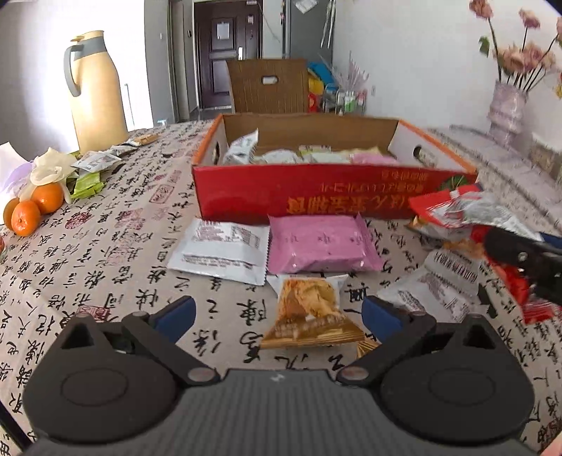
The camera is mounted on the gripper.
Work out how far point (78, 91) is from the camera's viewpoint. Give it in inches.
Estimated at 15.0 in.
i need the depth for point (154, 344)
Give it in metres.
0.070 m or so.
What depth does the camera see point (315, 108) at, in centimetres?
I'd say 179.8 cm.
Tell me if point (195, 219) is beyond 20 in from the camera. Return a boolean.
false
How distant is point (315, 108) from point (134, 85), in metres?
approx 1.839 m
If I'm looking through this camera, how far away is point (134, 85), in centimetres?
Point (134, 85) sits about 204.0 cm away.
